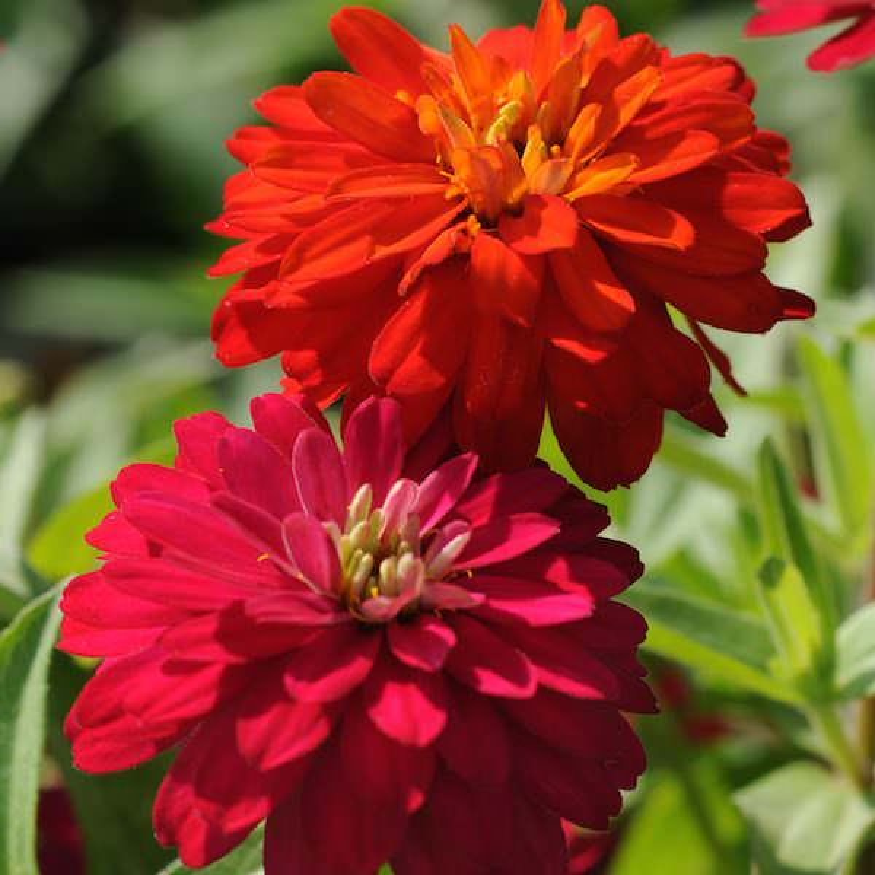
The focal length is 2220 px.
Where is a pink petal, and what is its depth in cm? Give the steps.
Location: (172, 584)
Opposite edges: (101, 569), (269, 591)
Apparent size = √((269 - 101)² + (591 - 569)²) = 169 px
Real size ≈ 1.5 cm
Distance from the camera = focal length × real size / apparent size = 2220 × 1.5 / 169 = 19.7 cm
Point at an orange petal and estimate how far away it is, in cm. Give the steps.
Location: (368, 115)
Opposite edges: (308, 79), (433, 156)
Apparent size = √((433 - 308)² + (156 - 79)²) = 147 px
Real size ≈ 1.5 cm
Distance from the camera = focal length × real size / apparent size = 2220 × 1.5 / 147 = 22.7 cm
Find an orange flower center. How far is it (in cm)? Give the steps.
Location: (530, 126)
Opposite edges: (422, 126), (638, 111)
Apparent size = √((638 - 422)² + (126 - 111)²) = 217 px
Real size ≈ 2.2 cm
Distance from the camera = focal length × real size / apparent size = 2220 × 2.2 / 217 = 22.5 cm
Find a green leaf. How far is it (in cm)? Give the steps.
Location: (791, 533)
Opposite edges: (760, 449), (831, 639)
Apparent size = √((831 - 760)² + (639 - 449)²) = 203 px
Real size ≈ 2.4 cm
Distance from the camera = focal length × real size / apparent size = 2220 × 2.4 / 203 = 26.2 cm
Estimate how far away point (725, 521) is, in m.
0.339
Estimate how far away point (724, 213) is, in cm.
21.8
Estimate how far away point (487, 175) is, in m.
0.221
